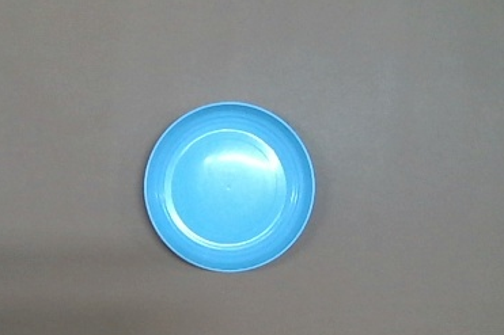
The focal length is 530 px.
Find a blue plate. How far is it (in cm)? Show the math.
Pixel: (228, 172)
Edge pixels: (144, 187), (314, 187)
Span in pixels = 314 - 144 = 170 px
Physical span: about 19.7 cm
Distance from the camera = focal length * physical span / span in pixels = 530 * 19.7 / 170 = 61.4 cm
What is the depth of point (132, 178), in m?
0.631
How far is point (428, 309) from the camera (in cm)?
64.1
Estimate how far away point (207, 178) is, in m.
0.626
